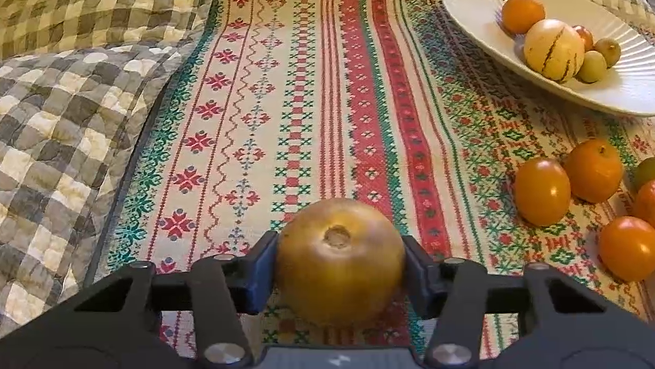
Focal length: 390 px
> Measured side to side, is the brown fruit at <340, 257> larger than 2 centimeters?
Yes
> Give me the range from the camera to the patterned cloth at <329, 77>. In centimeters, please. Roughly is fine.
Approx. 26 centimeters
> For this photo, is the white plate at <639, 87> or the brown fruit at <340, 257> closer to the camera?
The brown fruit
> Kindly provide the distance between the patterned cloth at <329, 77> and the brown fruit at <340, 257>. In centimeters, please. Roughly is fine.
Approx. 17 centimeters
